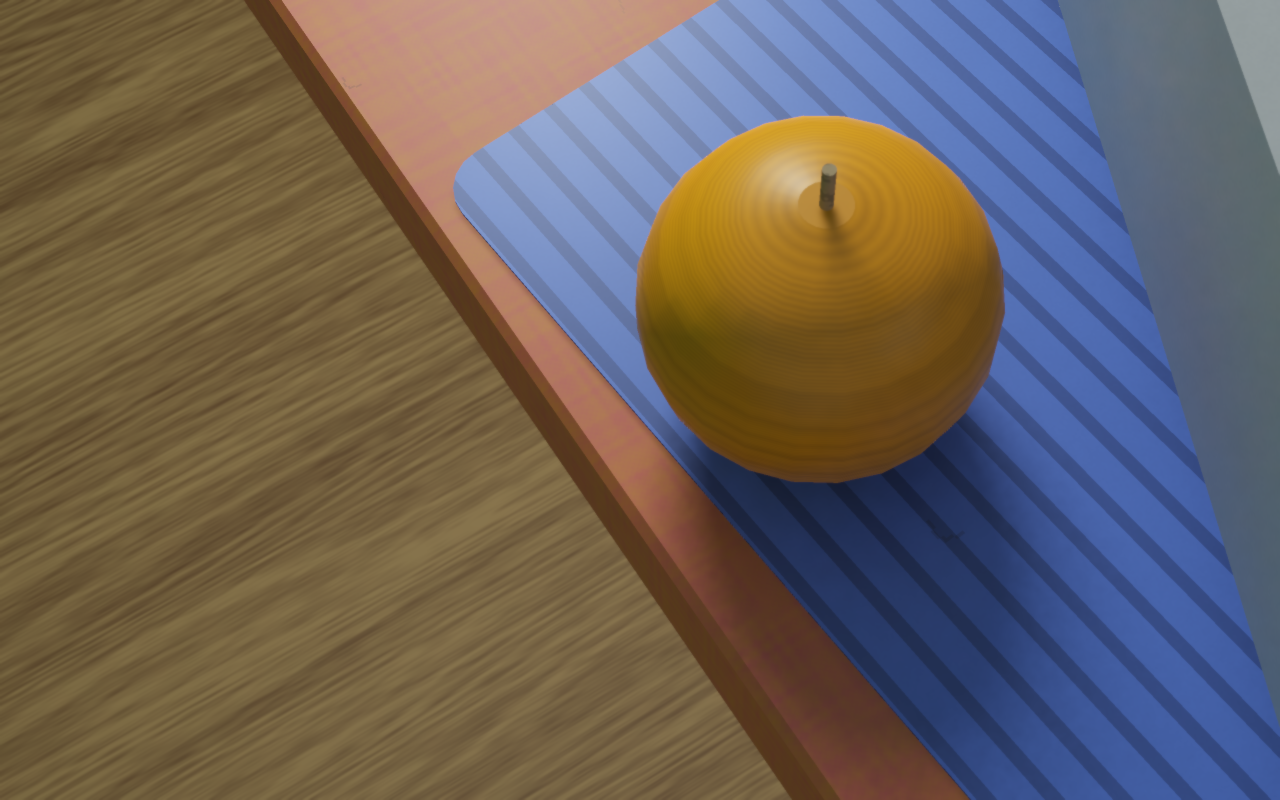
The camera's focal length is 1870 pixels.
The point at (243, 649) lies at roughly 1.20 m from the camera.
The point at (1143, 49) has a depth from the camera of 0.36 m.
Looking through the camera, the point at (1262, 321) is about 0.32 m away.
